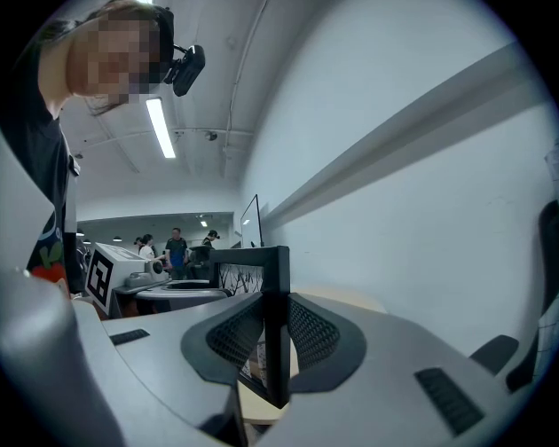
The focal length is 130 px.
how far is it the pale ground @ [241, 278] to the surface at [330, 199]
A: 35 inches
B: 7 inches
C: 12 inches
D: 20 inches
A: 35 inches
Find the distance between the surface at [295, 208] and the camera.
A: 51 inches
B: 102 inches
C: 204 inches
A: 51 inches
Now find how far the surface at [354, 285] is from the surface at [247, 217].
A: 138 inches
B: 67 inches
B: 67 inches
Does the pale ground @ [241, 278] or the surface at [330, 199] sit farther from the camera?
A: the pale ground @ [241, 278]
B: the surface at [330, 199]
B: the surface at [330, 199]
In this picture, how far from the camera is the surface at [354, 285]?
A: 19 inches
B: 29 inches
B: 29 inches
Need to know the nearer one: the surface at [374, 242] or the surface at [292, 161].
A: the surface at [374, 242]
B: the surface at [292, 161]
A: the surface at [374, 242]
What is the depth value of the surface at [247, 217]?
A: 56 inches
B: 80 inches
B: 80 inches
